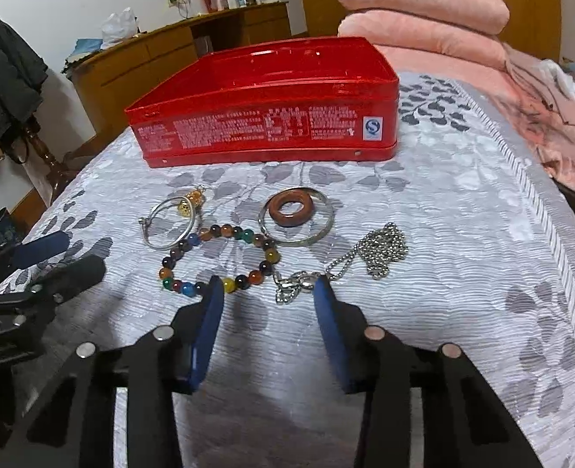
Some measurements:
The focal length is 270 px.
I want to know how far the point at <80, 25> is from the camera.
955 millimeters
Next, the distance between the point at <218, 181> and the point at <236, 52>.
262 millimeters
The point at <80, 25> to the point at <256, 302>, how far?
2137 millimeters
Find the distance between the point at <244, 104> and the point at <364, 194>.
111 millimeters
